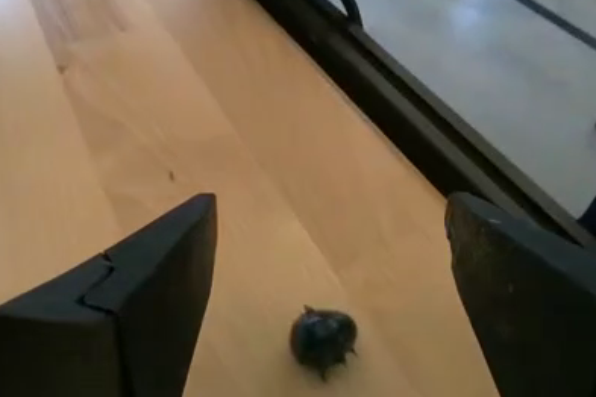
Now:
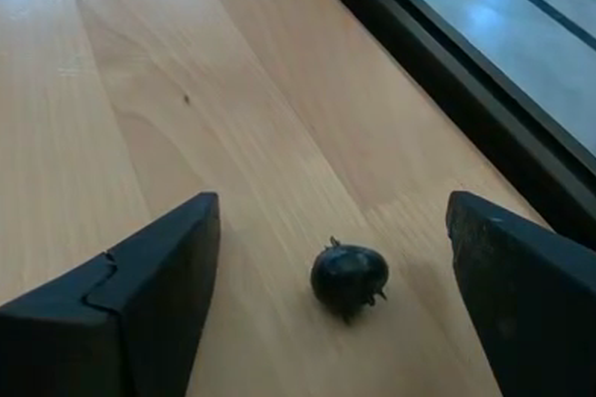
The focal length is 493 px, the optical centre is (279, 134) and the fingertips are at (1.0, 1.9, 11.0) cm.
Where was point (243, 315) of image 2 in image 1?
[227, 376]
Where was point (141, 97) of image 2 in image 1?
[130, 178]
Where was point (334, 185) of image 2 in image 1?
[309, 248]
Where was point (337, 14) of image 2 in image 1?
[307, 73]
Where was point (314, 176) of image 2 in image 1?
[292, 242]
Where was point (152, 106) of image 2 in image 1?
[140, 187]
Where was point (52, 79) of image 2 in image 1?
[49, 170]
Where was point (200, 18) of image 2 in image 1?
[181, 94]
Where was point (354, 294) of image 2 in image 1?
[328, 354]
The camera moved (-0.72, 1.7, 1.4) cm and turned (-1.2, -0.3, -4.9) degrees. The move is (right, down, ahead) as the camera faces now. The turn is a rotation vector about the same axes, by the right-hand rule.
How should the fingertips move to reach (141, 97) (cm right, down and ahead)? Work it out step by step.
In image 1: (130, 178)
Lens distortion: small
Without the rotation = (130, 178) rotated by (1.2, 0.3, 4.9) degrees = (130, 155)
Disparity in y = 155 - 97 = 58 px
Pixels from centre = 155 - 134 = 21 px
Depth = (focal length * move down - pixels from centre * move ahead) / disparity = (493 * 1.7 - 21 * 1.4) / 58 = (838.1 - 29.4) / 58 = 808.7 / 58 = 13.9 cm
Right of the camera = (x - centre x) * depth / focal length = (141 - 279) * 13.9 / 493 = -3.9 cm
Down from the camera = (y - centre y) * depth / focal length = (97 - 134) * 13.9 / 493 = -1.0 cm
Offset = (right, down, depth) - fingertips = (-3.9, -1.0, 13.9) - (1.0, 1.9, 11.0) = (-4.9, -2.9, 2.9) cm
Between the fingers? no
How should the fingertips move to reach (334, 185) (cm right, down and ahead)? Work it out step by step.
In image 1: (309, 248)
Lens distortion: small
Without the rotation = (309, 248) rotated by (1.2, 0.3, 4.9) degrees = (302, 239)
Disparity in y = 239 - 185 = 54 px
Pixels from centre = 239 - 134 = 105 px
Depth = (focal length * move down - pixels from centre * move ahead) / disparity = (493 * 1.7 - 105 * 1.4) / 54 = (838.1 - 147) / 54 = 691.1 / 54 = 12.8 cm
Right of the camera = (x - centre x) * depth / focal length = (334 - 279) * 12.8 / 493 = 1.4 cm
Down from the camera = (y - centre y) * depth / focal length = (185 - 134) * 12.8 / 493 = 1.3 cm
Offset = (right, down, depth) - fingertips = (1.4, 1.3, 12.8) - (1.0, 1.9, 11.0) = (0.4, -0.6, 1.8) cm
Between the fingers? no
